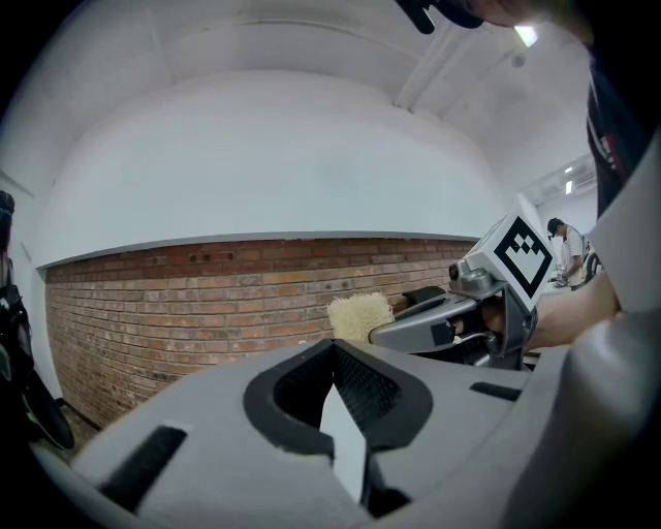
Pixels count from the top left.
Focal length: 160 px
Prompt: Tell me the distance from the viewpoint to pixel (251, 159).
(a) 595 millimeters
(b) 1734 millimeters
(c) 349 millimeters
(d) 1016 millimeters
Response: a

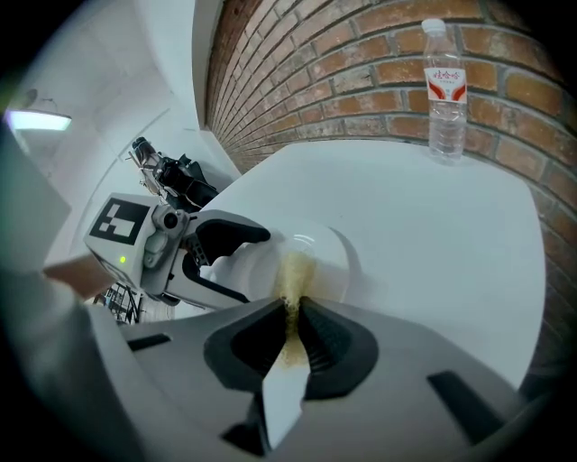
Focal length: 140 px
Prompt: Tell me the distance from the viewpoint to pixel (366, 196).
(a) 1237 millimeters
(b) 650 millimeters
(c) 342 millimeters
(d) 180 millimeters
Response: d

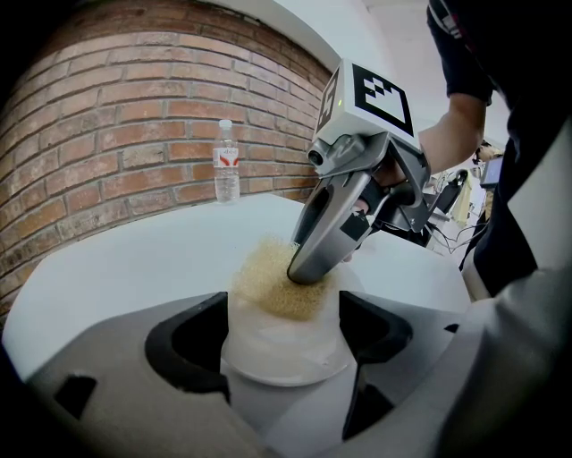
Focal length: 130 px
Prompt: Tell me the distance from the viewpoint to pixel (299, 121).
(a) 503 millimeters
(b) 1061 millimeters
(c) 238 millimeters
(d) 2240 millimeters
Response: a

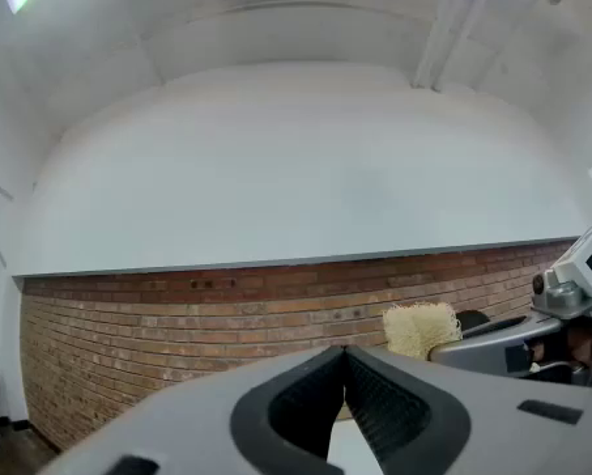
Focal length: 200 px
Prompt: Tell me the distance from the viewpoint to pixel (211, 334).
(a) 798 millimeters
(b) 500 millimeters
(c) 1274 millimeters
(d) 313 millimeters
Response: a

